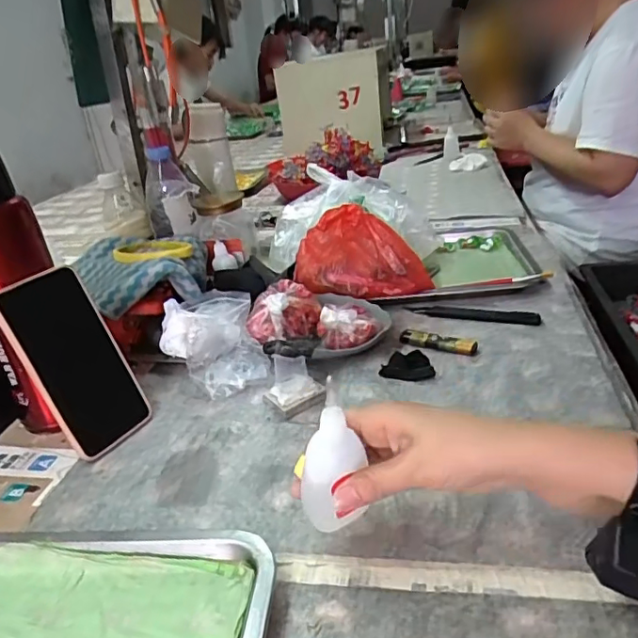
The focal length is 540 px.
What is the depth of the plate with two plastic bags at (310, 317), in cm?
61.3
